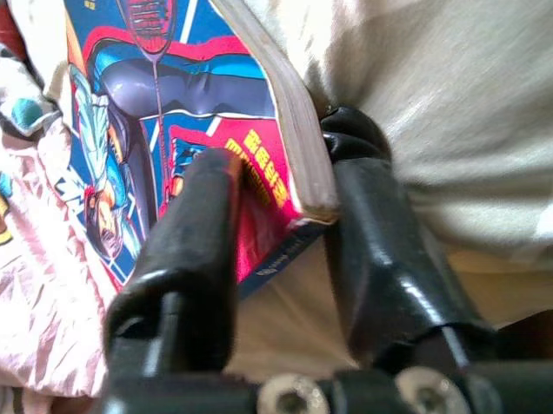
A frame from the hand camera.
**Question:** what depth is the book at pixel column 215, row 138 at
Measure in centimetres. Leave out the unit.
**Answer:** 10.8

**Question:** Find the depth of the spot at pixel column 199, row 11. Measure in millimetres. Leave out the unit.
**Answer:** 100

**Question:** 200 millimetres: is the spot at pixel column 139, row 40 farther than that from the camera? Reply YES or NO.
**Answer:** NO

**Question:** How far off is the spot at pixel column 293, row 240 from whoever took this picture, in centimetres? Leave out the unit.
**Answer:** 7.9

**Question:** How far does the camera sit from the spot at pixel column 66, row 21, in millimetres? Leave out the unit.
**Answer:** 177

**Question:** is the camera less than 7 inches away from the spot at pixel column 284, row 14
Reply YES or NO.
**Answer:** YES

